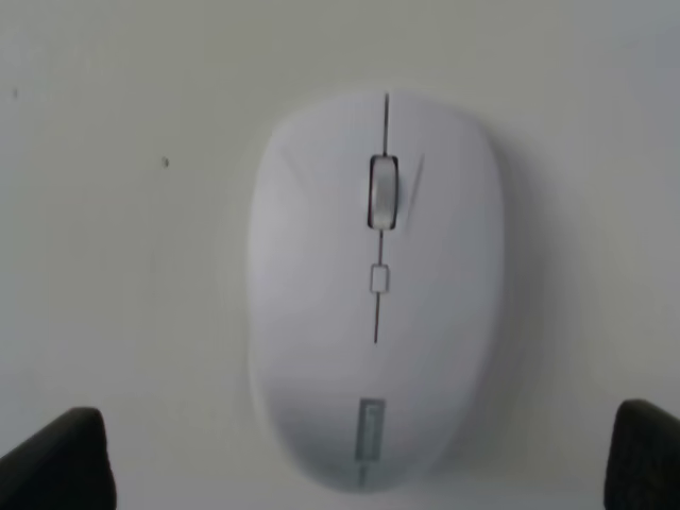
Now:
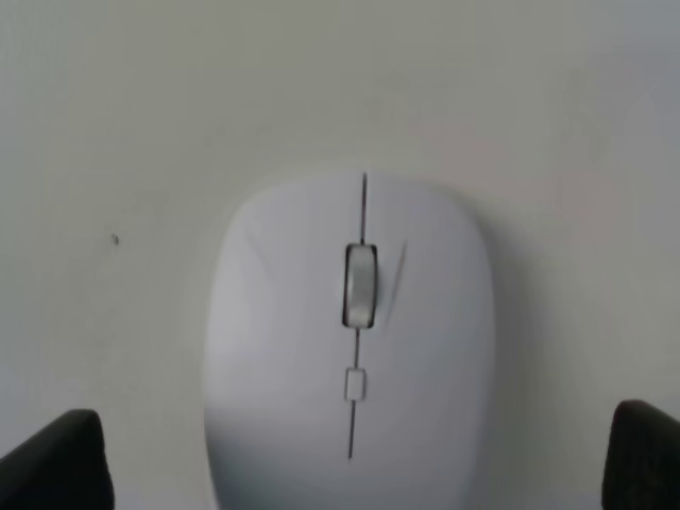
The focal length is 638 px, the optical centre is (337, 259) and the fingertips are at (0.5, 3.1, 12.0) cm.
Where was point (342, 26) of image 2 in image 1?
out of view
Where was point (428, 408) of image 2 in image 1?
[444, 302]
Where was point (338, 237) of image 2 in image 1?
[363, 150]
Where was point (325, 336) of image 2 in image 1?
[352, 236]
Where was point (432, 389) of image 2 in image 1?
[448, 285]
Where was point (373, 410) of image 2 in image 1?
[395, 301]
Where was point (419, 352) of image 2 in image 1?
[436, 251]
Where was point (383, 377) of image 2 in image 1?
[403, 273]
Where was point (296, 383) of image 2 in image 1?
[327, 277]
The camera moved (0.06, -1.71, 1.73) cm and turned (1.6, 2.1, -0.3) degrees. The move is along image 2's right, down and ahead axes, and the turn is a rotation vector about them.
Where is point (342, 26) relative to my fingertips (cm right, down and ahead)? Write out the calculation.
Match in image 1: out of view, so can't triangulate
Depth ≈ 14.2 cm
Right of the camera = (x - centre x) * depth / focal length = (342 - 337) * 14.2 / 638 = 0.1 cm
Down from the camera = (y - centre y) * depth / focal length = (26 - 259) * 14.2 / 638 = -5.2 cm
From the fingertips = (right, down, depth) - fingertips = (0.1, -5.2, 14.2) - (0.5, 3.1, 12.0) = (-0.4, -8.3, 2.2) cm
Is that point where the fingertips would close? no
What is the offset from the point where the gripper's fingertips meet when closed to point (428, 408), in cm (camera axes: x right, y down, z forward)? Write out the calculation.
Match in image 1: (444, 302)
Lens distortion: small
With the camera's turn undone = (444, 302) rotated by (-1.6, -2.1, 0.3) degrees = (420, 320)
Shift in y = 320 - 408 = -88 px
Pixels from centre = 320 - 259 = 61 px
Depth = (focal length * move down - pixels from centre * move ahead) / shift = (638 * (-1.71) - 61 * 1.73) / (-88) = (-1090.98 - 105.53) / (-88) = -1196.51 / (-88) = 13.6 cm
Right of the camera = (x - centre x) * depth / focal length = (428 - 337) * 13.6 / 638 = 1.9 cm
Down from the camera = (y - centre y) * depth / focal length = (408 - 259) * 13.6 / 638 = 3.2 cm
From the fingertips = (right, down, depth) - fingertips = (1.9, 3.2, 13.6) - (0.5, 3.1, 12.0) = (1.4, 0.1, 1.6) cm
Is that point where the fingertips would close? maybe
